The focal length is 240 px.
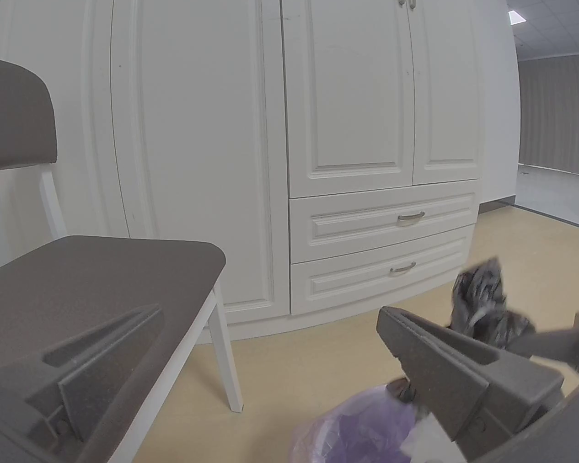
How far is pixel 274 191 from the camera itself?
0.565 m

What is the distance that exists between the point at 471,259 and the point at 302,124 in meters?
1.155

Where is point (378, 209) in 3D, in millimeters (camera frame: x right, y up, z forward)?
(260, 60, 670)

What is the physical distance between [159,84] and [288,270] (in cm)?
56.4

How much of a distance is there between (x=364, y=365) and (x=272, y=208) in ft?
1.663

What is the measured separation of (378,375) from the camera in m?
0.588

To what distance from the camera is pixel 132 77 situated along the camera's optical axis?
0.376 meters

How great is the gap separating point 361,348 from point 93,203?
0.824 metres

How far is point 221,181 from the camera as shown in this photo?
20.47 inches

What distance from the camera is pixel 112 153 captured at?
16.72 inches

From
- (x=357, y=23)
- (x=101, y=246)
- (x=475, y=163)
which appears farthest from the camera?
(x=475, y=163)

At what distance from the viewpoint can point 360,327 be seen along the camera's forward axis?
76.8 cm

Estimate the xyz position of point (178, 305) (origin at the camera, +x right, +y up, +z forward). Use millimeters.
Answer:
(-117, -83, 238)

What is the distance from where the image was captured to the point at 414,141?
63.0 centimetres

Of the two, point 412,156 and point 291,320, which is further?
point 291,320

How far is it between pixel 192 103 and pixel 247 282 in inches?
18.49

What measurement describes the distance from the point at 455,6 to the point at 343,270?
3.302 ft

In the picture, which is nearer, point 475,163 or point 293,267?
point 293,267

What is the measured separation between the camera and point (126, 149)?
1.417ft

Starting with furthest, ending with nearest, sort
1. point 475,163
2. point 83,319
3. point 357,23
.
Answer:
point 475,163
point 357,23
point 83,319

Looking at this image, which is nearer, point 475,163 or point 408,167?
point 408,167

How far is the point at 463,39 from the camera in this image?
554mm

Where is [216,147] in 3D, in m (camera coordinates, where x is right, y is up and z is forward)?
(-0.162, 0.185, 0.489)
